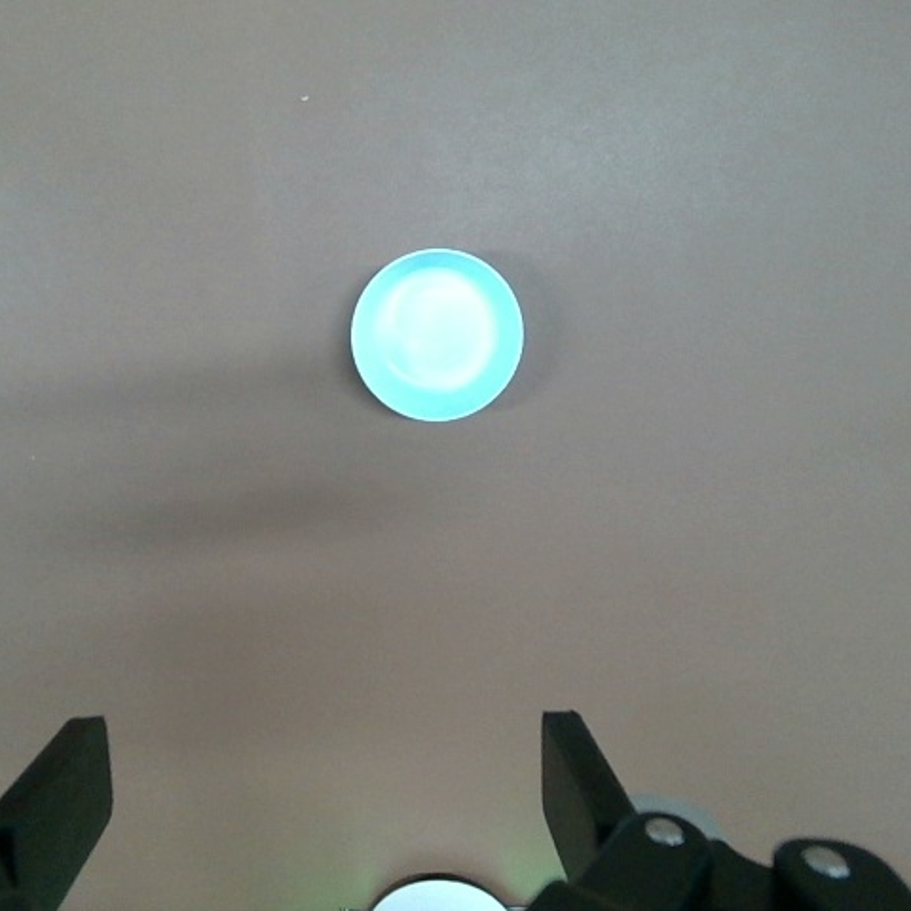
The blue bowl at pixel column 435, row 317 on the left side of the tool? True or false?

False

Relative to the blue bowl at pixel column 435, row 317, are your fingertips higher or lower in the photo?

Lower

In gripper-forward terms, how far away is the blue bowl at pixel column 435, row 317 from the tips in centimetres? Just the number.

39.9

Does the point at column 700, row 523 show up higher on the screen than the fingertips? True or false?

True

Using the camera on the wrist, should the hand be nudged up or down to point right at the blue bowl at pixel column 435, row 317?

up

